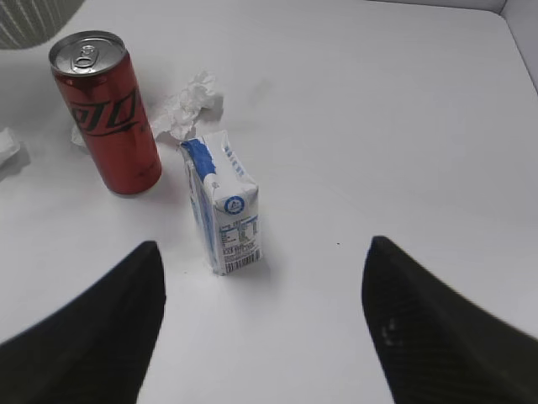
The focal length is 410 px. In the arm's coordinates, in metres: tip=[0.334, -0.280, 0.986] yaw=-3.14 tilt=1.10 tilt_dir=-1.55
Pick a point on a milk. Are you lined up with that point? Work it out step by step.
Milk: at (224, 206)
Spot straight below the gripper: below the picture
Error right in the picture ≈ -0.030 m
Error up in the picture ≈ 0.106 m
Picture right, in the arm's axes = (cos(yaw), sin(yaw)) = (cos(-3.14), sin(-3.14)) = (-1.000, -0.002)
Picture up, in the arm's axes = (-sin(yaw), cos(yaw)) = (0.002, -1.000)
Move = error right × picture right + error up × picture up = -0.030 × (-1.000, -0.002) + 0.106 × (0.002, -1.000) = (0.030, -0.106) m
Goal = tip + move = (0.334, -0.280) + (0.030, -0.106) = (0.364, -0.386) m
Distance to move = √(0.030² + (-0.106)²) = 0.110 m
Lined up (within 0.02 m)? 0.110 ≥ 0.02, so no
